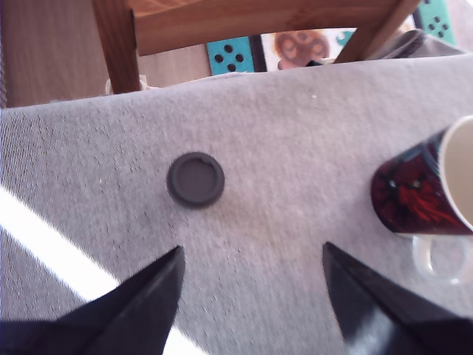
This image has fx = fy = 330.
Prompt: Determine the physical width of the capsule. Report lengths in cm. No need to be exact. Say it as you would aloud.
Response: Three centimetres.

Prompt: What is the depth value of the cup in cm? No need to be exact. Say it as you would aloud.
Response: Twenty-one centimetres.

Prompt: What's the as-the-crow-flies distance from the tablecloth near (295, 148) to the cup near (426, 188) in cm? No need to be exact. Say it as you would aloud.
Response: Nine centimetres.

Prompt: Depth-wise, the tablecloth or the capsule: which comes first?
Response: The capsule.

